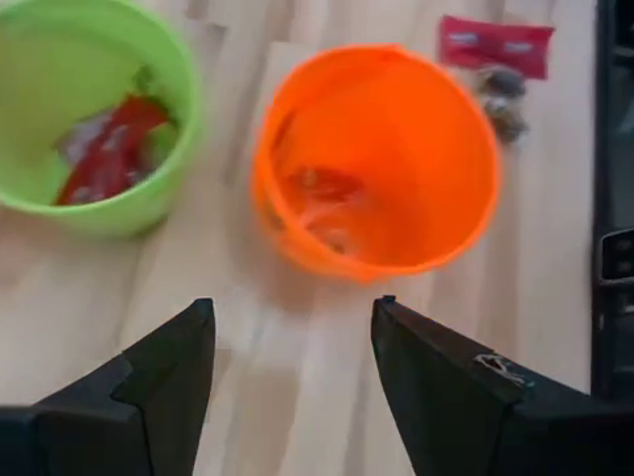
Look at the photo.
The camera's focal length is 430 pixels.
If we only count the gripper's forward direction, how far is the green bucket seen at 42,70 from the fingertips?
22.6 cm
Estimate the vertical offset, in the end effector's frame, from the end-effector axis to the green bucket seen at 42,70.
6.7 cm up
How far should you strafe to line up with the green bucket seen at 42,70?
16.2 cm to the left
